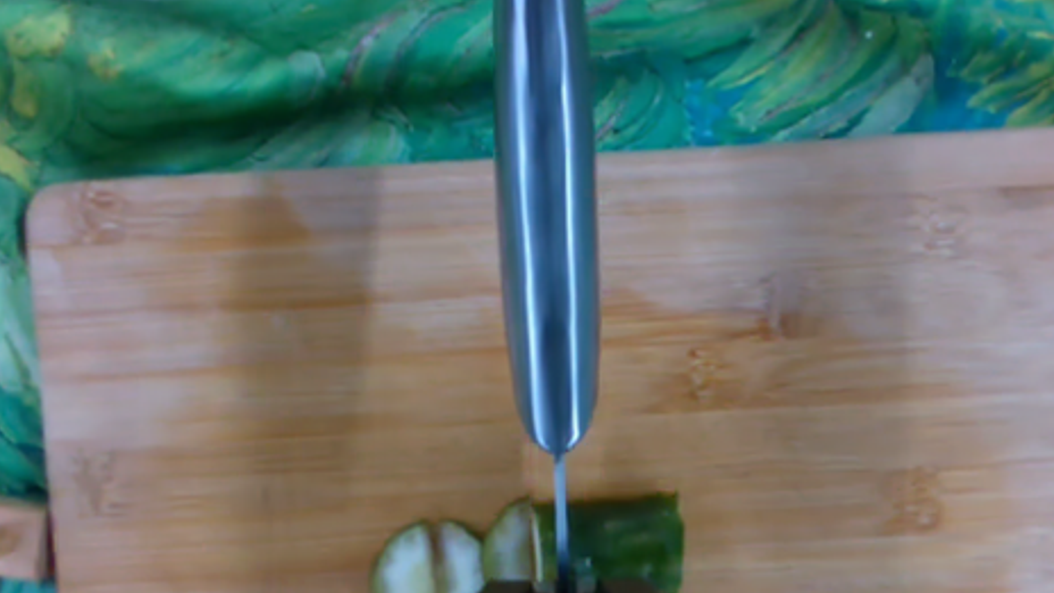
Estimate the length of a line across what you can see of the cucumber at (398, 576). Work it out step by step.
Actual span ≈ 1.8 cm
Opposite edges: (374, 579), (435, 572)
Span in pixels = √((435 − 374)² + (579 − 572)²) = 61 px
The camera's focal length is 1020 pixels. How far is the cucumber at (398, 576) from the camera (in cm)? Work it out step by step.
Distance from the camera = focal length × actual span ÷ span in pixels = 1020 × 1.8 ÷ 61 = 30.1 cm
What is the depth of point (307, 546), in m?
0.307
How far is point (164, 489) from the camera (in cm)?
30.6
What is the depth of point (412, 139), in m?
0.316
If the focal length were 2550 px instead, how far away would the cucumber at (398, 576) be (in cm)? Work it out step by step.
Distance from the camera = focal length × actual span ÷ span in pixels = 2550 × 1.8 ÷ 61 = 75.2 cm
